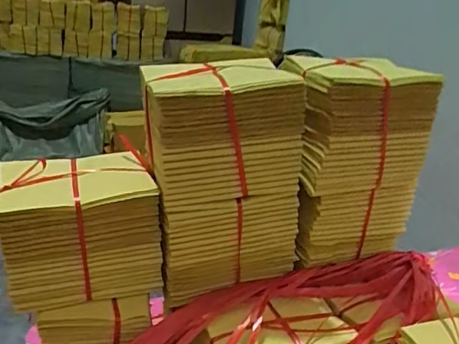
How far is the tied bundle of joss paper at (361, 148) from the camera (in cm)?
61.8
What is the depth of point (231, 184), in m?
0.52
